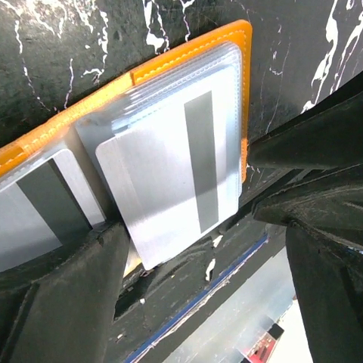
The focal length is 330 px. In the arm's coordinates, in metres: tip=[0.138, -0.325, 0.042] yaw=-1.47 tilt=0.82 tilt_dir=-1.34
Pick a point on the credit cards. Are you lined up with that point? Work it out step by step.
Credit cards: pixel (162, 174)
Where the gripper would land, going straight down: (187, 209)
Error right in the picture ~ -0.010 m
Error up in the picture ~ 0.028 m
Picture right, in the arm's axes = (cos(yaw), sin(yaw)) = (cos(-1.47), sin(-1.47)) = (0.101, -0.995)
Picture up, in the arm's axes = (-sin(yaw), cos(yaw)) = (0.995, 0.101)
Move = error right * picture right + error up * picture up = -0.010 * (0.101, -0.995) + 0.028 * (0.995, 0.101) = (0.027, 0.013) m
Goal = tip + move = (0.138, -0.325) + (0.027, 0.013) = (0.165, -0.312) m
Distance to move = sqrt(0.027**2 + 0.013**2) = 0.030 m
Lined up (within 0.02 m)? 0.030 >= 0.02, so no
